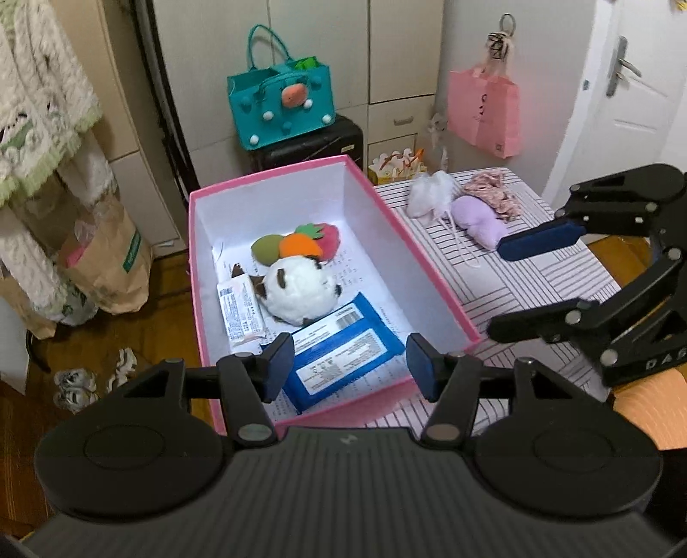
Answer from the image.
Query: quick q: the surface at (280, 206) farther from cam than the surface at (236, 309)? Reply YES or NO.
Result: YES
Query: Please report the distance between the lens and the surface at (146, 164).
Result: 96.8 centimetres
Query: Let me know the depth of the surface at (426, 105).
Result: 125.2 centimetres
Query: Along the viewing direction, how far away is the surface at (490, 309)?
Result: 36.6 centimetres
Query: Check whether the distance from the camera to the surface at (344, 90) is below 200 centimetres. Reply YES or NO.
Result: YES
Query: Is the surface at (211, 353) at less than 10 centimetres from the camera? Reply YES or NO.
Result: NO
